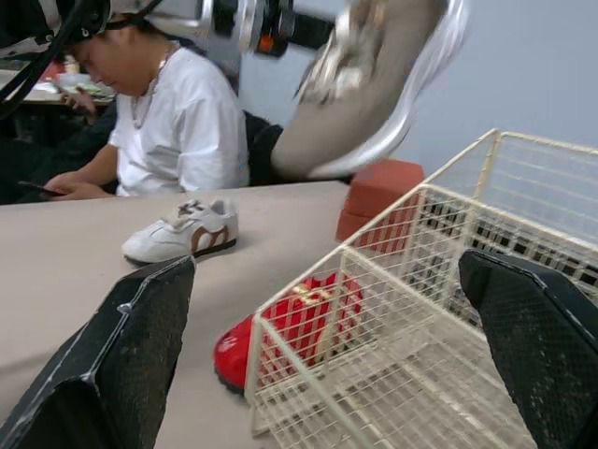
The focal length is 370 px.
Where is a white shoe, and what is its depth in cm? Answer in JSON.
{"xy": [198, 229], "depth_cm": 45.7}
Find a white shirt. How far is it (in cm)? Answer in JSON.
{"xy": [188, 147], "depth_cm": 81.8}
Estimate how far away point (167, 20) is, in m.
0.279
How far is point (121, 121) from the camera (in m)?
0.937
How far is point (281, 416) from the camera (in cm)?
26.3
